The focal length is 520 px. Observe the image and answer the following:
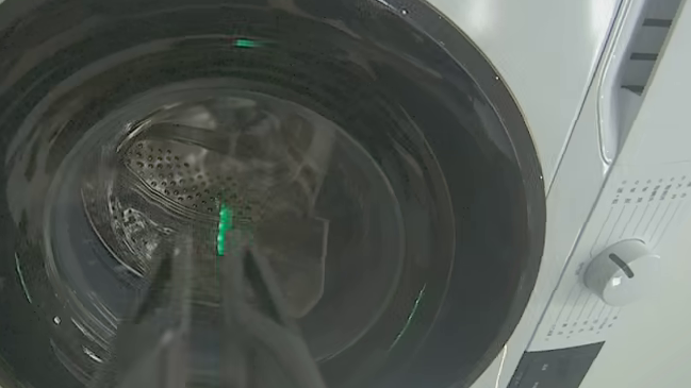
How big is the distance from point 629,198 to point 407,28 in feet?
0.876

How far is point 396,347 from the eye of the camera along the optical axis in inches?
18.67

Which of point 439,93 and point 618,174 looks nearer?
point 439,93

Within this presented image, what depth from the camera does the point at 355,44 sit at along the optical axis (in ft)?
1.115

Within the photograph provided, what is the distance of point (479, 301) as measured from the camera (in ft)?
1.480

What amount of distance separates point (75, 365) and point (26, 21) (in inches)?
12.38

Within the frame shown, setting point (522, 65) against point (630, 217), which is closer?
point (522, 65)

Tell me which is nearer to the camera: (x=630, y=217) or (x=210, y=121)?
(x=210, y=121)

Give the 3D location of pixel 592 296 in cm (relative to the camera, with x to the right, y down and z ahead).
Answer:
(22.9, 9.8, 55.3)

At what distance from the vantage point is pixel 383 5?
1.104 feet

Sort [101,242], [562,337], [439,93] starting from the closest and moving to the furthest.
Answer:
1. [439,93]
2. [101,242]
3. [562,337]

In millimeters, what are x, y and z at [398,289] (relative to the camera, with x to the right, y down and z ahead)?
(44, 81, 460)

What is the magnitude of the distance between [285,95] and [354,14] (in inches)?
2.70

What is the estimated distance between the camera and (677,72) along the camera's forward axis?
43.6cm

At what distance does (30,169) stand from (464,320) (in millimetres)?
372

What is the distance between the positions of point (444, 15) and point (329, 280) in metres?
0.244

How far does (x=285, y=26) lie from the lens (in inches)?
12.95

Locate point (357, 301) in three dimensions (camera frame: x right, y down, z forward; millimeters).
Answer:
(10, 97, 484)

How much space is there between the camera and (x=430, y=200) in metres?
0.410

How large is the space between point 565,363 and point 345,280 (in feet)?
0.890

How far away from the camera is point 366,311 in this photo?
48.1cm

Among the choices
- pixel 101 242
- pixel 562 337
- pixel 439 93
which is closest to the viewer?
pixel 439 93

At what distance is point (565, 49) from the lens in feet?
1.311
